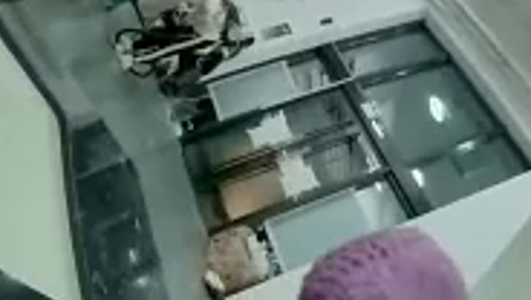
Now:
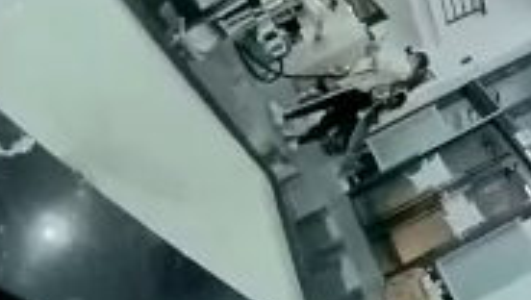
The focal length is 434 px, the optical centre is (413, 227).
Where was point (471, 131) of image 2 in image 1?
[319, 93]
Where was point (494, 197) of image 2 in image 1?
[333, 164]
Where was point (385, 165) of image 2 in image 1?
[223, 115]
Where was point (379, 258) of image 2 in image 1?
[204, 211]
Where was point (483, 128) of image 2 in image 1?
[331, 92]
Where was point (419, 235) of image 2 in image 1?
[250, 192]
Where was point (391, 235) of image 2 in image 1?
[220, 188]
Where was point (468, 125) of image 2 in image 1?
[317, 87]
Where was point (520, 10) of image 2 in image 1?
out of view
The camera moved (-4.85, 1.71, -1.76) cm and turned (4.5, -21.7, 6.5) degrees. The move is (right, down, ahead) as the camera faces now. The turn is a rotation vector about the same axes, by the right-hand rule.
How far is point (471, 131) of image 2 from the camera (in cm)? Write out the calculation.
Match in image 1: (319, 93)
Lens distortion: small
Without the rotation = (319, 93) rotated by (-4.5, 21.7, -6.5) degrees = (473, 133)
Disparity in x = 473 - 471 = 2 px, too small to triangulate
Estimated depth ~ 607.3 cm
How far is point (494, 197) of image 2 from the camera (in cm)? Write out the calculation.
Match in image 1: (333, 164)
Lens distortion: small
Without the rotation = (333, 164) rotated by (-4.5, 21.7, -6.5) degrees = (494, 199)
Disparity in y = 199 - 197 = 2 px, too small to triangulate
Estimated depth ~ 551.3 cm
